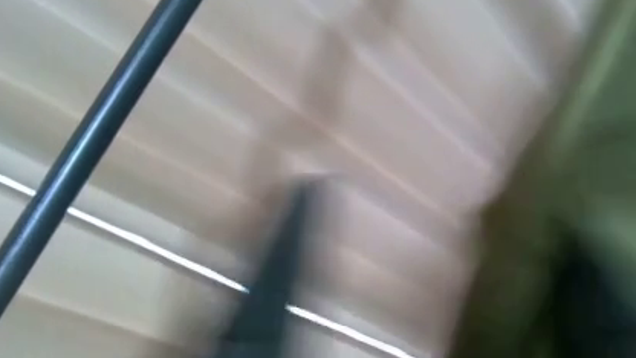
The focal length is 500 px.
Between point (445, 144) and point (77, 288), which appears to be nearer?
point (77, 288)

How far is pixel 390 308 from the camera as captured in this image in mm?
865

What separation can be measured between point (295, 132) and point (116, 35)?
9.98 inches

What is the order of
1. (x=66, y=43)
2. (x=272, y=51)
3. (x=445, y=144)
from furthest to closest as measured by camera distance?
(x=445, y=144), (x=272, y=51), (x=66, y=43)

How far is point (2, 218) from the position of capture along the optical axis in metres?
0.559

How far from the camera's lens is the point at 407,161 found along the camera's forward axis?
32.97 inches

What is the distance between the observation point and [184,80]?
2.056 feet

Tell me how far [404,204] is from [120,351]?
0.476 m

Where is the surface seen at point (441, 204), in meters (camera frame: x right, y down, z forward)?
(0.225, 0.045, 0.898)

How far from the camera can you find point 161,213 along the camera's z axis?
0.638 meters

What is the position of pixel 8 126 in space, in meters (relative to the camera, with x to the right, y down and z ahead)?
(-0.323, -0.054, 0.567)

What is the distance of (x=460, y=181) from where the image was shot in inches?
35.13

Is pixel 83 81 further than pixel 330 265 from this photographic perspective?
No

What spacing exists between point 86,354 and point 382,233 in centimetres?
45.0

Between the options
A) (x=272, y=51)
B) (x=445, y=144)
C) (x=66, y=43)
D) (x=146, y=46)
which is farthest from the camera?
(x=445, y=144)

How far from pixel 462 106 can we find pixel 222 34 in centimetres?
44.3

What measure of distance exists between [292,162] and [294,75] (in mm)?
123

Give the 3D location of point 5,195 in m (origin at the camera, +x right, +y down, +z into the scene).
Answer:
(-0.318, 0.018, 0.549)

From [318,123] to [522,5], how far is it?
0.467 meters

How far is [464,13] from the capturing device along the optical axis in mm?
836

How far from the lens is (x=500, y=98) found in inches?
36.24

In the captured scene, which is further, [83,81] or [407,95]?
[407,95]

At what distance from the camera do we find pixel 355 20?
757 mm
